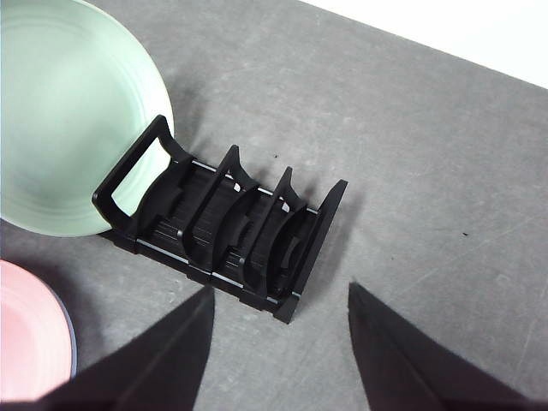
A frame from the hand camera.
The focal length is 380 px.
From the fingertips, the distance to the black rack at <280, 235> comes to 24.7 cm.
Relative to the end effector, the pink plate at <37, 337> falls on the left.
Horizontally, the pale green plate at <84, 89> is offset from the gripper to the left.
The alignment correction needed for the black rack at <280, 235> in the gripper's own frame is 0.1 cm left and 9.0 cm down.
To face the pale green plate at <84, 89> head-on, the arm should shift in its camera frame up.
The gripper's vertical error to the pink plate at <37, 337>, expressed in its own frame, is 14.5 cm down.
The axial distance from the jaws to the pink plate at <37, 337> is 15.3 cm.
